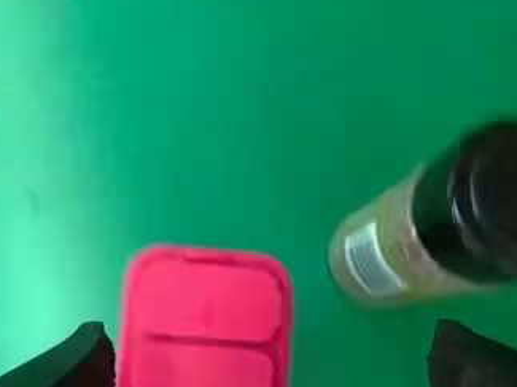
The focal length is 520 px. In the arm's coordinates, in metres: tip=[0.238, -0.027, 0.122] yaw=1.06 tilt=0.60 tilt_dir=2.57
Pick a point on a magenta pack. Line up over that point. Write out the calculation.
Magenta pack: at (198, 365)
Where the gripper would land: (255, 359)
Offset right in the picture: about -0.016 m
Offset up in the picture: about -0.002 m
Picture right, in the arm's axes = (cos(yaw), sin(yaw)) = (cos(1.06), sin(1.06)) = (0.489, 0.872)
Picture up, in the arm's axes = (-sin(yaw), cos(yaw)) = (-0.872, 0.489)
Move = offset right * picture right + offset up * picture up = -0.016 * (0.489, 0.872) + (-0.002) * (-0.872, 0.489) = (-0.006, -0.015) m
Goal = tip + move = (0.238, -0.027) + (-0.006, -0.015) = (0.232, -0.042) m
Distance to move = sqrt((-0.006)^2 + (-0.015)^2) = 0.016 m
Lined up before moving (within 0.02 m)? 0.016 < 0.02, so yes
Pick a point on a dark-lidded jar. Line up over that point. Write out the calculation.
Dark-lidded jar: at (473, 207)
Where the gripper would land: (255, 359)
Offset right in the picture: about 0.056 m
Offset up in the picture: about 0.038 m
Picture right, in the arm's axes = (cos(yaw), sin(yaw)) = (cos(1.06), sin(1.06)) = (0.489, 0.872)
Picture up, in the arm's axes = (-sin(yaw), cos(yaw)) = (-0.872, 0.489)
Move = offset right * picture right + offset up * picture up = 0.056 * (0.489, 0.872) + 0.038 * (-0.872, 0.489) = (-0.006, 0.067) m
Goal = tip + move = (0.238, -0.027) + (-0.006, 0.067) = (0.232, 0.040) m
Distance to move = sqrt((-0.006)^2 + 0.067^2) = 0.067 m
Lined up before moving (within 0.02 m)? 0.067 >= 0.02, so no
